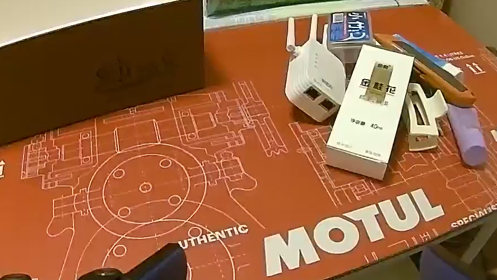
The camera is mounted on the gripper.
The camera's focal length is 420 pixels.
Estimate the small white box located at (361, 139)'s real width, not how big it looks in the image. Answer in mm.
59 millimeters.

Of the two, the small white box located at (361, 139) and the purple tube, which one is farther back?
The purple tube.

